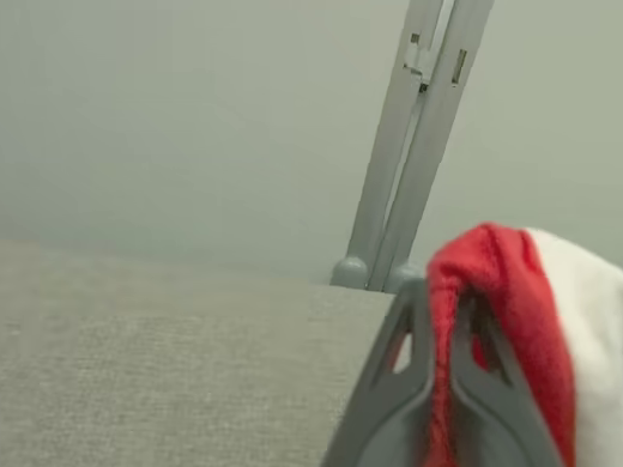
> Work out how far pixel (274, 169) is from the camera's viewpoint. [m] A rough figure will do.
0.65 meters
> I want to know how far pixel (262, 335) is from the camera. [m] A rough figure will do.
0.32 meters
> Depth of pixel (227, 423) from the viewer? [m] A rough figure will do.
0.26 meters
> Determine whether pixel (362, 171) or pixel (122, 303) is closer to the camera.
pixel (122, 303)
